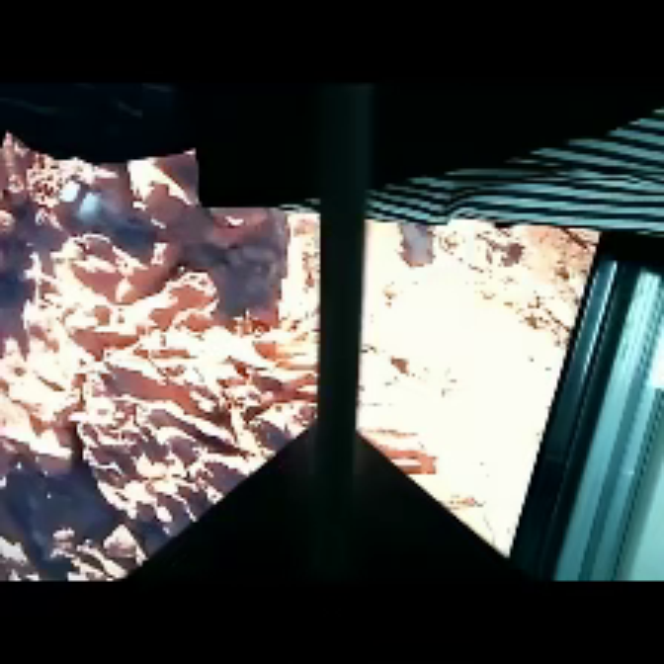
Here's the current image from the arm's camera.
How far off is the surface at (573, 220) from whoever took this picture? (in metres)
The camera is 0.392 meters from the surface at (573, 220).
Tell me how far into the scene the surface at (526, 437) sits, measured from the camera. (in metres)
0.443 meters from the camera.
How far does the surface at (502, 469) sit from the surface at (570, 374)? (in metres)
Estimated: 0.073 meters.
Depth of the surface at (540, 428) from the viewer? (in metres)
Somewhere near 0.443 meters.
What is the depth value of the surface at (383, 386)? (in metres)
Its depth is about 0.438 meters.
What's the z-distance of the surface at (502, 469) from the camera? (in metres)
About 0.444 meters.
